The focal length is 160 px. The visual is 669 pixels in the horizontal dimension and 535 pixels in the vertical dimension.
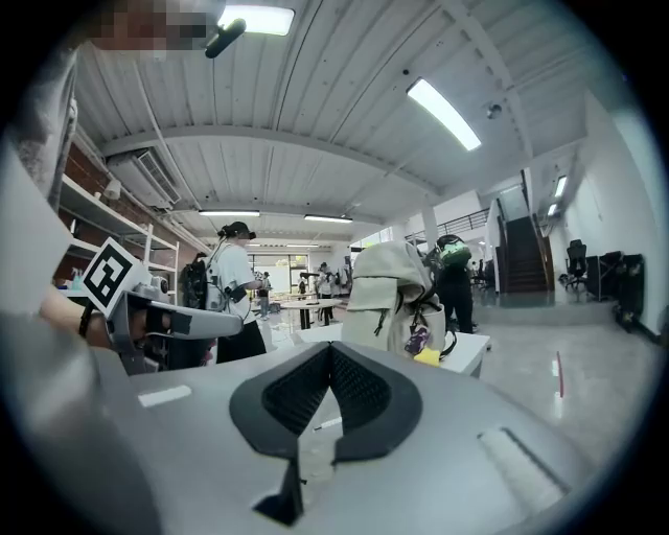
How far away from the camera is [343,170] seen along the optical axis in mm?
2405

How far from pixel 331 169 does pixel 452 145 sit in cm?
194.4

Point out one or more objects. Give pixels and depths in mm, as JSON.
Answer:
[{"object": "backpack", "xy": [389, 281], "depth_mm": 446}]

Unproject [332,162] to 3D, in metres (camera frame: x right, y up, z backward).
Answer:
(-0.016, 1.594, -2.195)

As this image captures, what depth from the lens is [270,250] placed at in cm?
412.3

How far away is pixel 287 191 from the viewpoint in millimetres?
2877

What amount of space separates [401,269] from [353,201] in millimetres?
3339

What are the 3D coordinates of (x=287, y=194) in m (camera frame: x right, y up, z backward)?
(-0.938, 1.433, -2.992)

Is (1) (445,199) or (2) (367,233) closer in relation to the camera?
(1) (445,199)

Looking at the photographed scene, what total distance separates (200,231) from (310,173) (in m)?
3.754

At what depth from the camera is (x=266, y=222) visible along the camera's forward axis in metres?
3.955

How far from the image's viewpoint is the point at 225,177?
2139mm

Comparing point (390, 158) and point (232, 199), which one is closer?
point (390, 158)

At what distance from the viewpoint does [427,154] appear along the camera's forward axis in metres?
1.962

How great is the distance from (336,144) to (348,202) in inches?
67.42

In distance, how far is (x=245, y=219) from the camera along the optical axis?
3.682 meters

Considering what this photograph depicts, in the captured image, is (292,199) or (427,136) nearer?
(427,136)

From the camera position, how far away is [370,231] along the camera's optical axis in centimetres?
446.2
